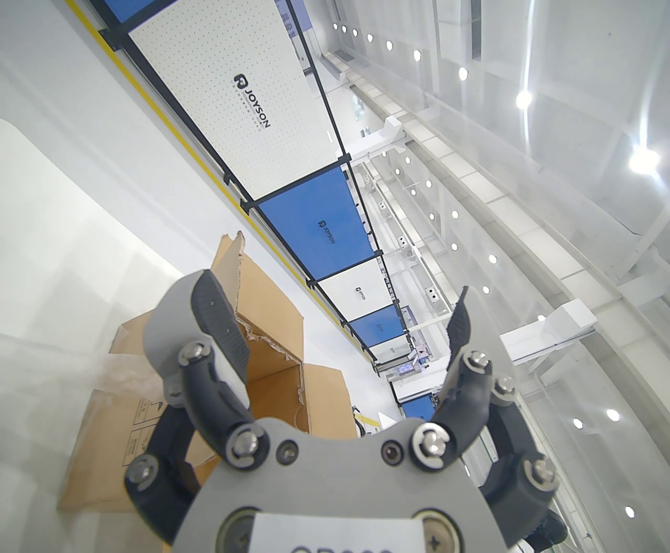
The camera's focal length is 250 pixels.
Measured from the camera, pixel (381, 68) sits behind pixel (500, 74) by three hundred thirty-seven centimetres.
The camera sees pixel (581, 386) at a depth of five hundred five centimetres.
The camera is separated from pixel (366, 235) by three hundred seventeen centimetres.
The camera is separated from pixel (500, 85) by four hundred eighty-five centimetres.
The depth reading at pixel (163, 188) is one hundred fifty-one centimetres.
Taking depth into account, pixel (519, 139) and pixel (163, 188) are six hundred fifty-six centimetres apart.
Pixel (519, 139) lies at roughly five hundred thirteen centimetres from the camera.
